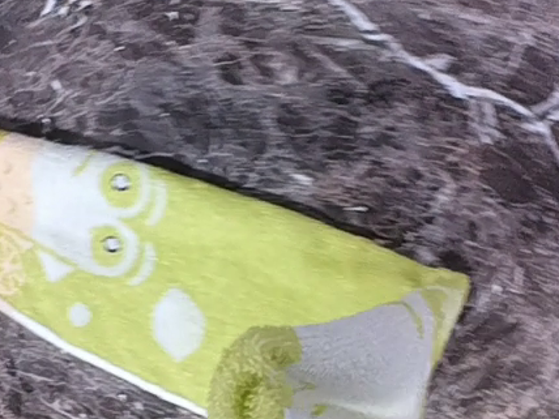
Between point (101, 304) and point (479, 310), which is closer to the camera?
point (479, 310)

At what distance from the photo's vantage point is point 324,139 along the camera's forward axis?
21.5 centimetres

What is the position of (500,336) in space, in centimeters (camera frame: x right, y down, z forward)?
(11.4, 6.2, 20.4)

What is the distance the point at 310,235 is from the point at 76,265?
13.2 cm

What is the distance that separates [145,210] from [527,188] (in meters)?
0.19

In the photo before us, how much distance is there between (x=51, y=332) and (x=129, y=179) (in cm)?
11.3

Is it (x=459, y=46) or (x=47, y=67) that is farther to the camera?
(x=47, y=67)

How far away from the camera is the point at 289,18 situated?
0.704 feet

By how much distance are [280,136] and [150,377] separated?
0.15m

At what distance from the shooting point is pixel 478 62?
201 millimetres

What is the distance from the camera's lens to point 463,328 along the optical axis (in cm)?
20.7

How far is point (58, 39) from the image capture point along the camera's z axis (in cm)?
23.6

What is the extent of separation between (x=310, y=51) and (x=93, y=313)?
184 mm

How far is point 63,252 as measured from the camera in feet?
0.76

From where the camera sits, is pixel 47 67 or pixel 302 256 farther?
pixel 47 67

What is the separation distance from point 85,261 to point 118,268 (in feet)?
0.07

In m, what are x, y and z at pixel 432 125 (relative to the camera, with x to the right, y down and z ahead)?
(0.074, -0.041, 0.206)

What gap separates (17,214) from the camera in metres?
0.23

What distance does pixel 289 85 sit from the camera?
0.22 meters

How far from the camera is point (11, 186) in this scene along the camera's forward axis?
0.23 m

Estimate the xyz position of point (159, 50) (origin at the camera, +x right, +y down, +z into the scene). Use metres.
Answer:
(-0.063, -0.087, 0.226)
